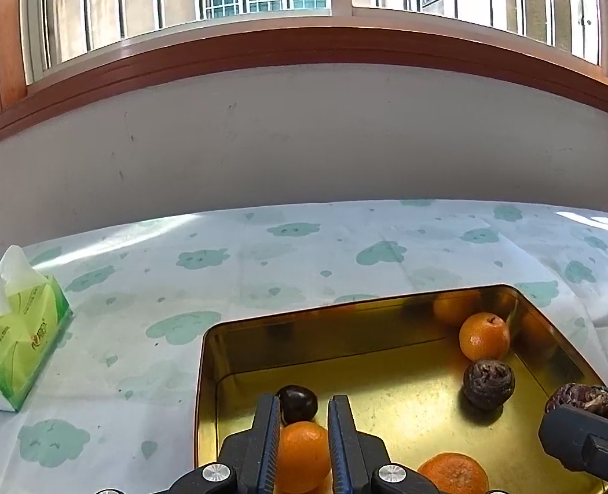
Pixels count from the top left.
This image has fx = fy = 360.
[INFO] less depth (point 253,239 vs point 465,391): point 465,391
[INFO] proximity winner point 245,411 vs point 99,341: point 245,411
[INFO] far object point 161,138 vs point 578,240: point 161,138
[INFO] range to point 230,204 (meters): 0.649
[INFO] point 578,240 to point 465,391 dist (meters): 0.407
